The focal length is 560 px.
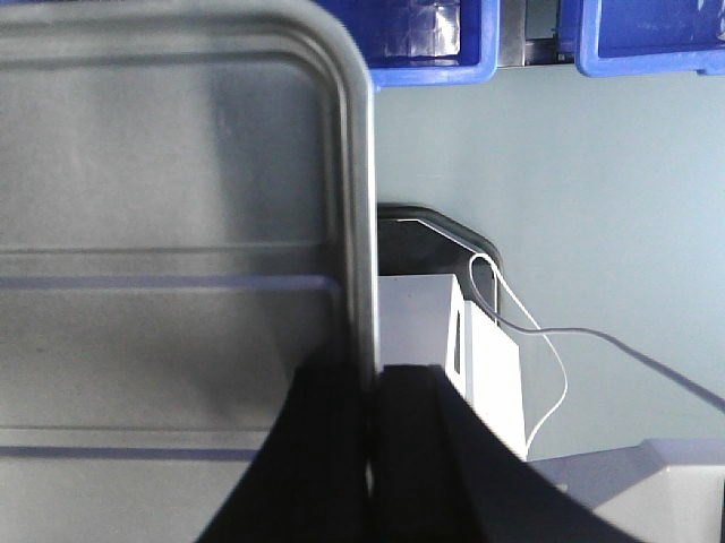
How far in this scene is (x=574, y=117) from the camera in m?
0.91

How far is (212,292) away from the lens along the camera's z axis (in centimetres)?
13.1

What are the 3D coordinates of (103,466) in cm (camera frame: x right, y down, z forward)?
(-6.9, 5.8, 14.9)

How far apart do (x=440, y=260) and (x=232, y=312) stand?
888 mm

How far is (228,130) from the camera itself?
0.12 meters

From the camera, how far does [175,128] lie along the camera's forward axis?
11.9 cm

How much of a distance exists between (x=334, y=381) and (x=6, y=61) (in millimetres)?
96

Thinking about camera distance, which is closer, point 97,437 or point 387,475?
point 387,475

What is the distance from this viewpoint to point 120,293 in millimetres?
135

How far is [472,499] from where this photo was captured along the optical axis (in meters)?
0.07

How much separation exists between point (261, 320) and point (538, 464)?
0.37 meters

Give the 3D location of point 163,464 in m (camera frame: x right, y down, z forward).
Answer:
(-0.052, 0.056, 0.146)

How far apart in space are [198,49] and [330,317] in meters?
0.06

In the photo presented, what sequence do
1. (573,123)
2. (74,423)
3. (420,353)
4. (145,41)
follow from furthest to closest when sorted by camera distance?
(573,123)
(420,353)
(74,423)
(145,41)

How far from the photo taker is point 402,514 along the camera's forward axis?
3.02 inches

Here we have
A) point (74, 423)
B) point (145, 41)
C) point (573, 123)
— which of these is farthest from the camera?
point (573, 123)

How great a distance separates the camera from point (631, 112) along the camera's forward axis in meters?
0.93

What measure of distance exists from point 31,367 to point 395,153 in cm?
99.6

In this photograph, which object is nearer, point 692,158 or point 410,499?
point 410,499

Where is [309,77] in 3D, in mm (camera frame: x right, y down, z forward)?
(-11, -34, 111)

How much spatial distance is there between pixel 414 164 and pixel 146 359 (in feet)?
3.12

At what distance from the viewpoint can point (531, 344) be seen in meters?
1.27
